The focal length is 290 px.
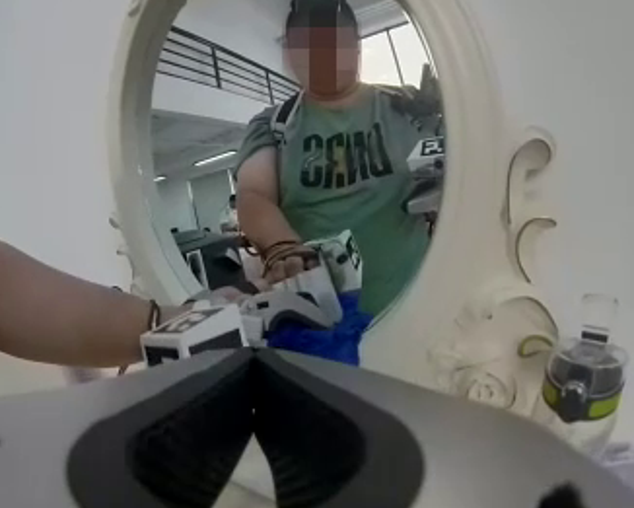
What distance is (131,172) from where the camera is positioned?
14.88 inches

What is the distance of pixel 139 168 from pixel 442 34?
0.425m

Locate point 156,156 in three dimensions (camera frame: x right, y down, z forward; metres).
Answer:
(-0.248, -0.149, 0.396)

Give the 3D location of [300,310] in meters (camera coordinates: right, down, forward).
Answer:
(-0.016, 0.059, 0.309)

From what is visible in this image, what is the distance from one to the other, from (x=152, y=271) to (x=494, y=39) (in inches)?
19.35

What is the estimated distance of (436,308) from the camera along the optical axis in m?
0.263

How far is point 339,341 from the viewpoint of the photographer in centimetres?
31.0

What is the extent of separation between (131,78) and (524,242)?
51.6 centimetres

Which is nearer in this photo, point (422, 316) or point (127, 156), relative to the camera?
point (422, 316)

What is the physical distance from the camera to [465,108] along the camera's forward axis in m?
0.208

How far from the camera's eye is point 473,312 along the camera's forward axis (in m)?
0.255

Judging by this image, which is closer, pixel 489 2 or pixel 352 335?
pixel 489 2

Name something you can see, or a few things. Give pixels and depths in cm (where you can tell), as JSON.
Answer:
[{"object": "cloth", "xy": [319, 335], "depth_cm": 30.5}, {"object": "mirror", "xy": [298, 98]}]

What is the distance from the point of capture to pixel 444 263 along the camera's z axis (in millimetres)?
249

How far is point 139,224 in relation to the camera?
0.396 metres

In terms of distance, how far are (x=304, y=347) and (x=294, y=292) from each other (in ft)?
0.185

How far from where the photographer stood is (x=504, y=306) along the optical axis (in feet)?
0.802

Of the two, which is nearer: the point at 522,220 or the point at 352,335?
the point at 522,220
